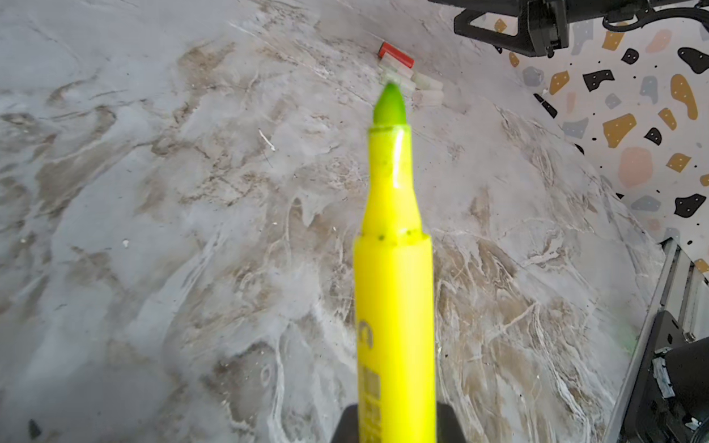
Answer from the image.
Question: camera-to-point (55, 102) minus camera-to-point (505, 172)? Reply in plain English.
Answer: Something like -18.3 cm.

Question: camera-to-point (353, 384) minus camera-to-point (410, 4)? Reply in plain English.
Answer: Something like -31.6 cm.

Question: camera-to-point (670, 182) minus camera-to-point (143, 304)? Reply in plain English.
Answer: Something like 34.1 cm.

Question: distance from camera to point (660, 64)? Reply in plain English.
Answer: Maybe 50.8 cm.

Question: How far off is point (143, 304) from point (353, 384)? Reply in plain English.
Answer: ~11.1 cm

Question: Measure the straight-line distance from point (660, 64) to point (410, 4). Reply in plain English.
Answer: roughly 38.0 cm

